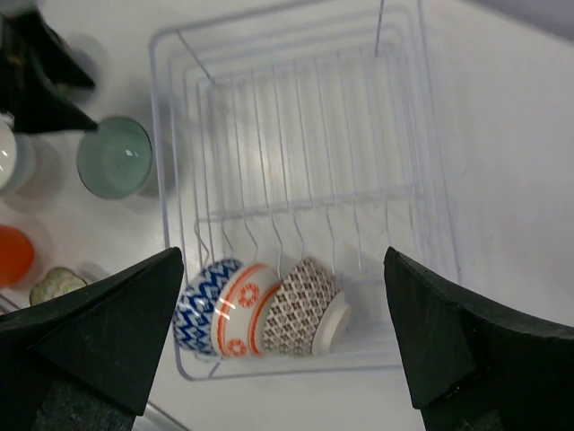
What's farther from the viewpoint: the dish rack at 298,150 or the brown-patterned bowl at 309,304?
The dish rack
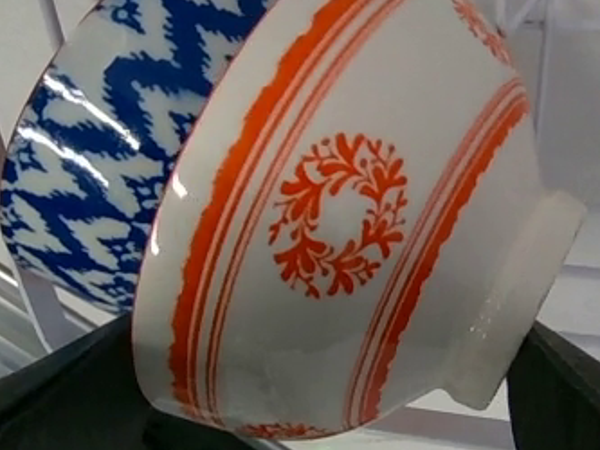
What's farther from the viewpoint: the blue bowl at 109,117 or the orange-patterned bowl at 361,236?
The blue bowl
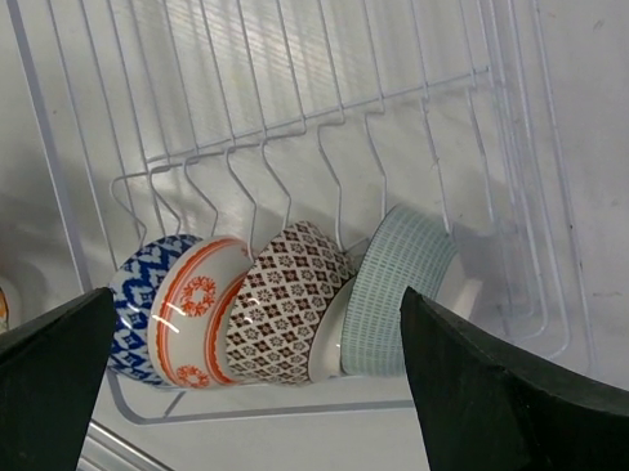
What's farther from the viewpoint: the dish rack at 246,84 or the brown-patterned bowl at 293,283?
The dish rack
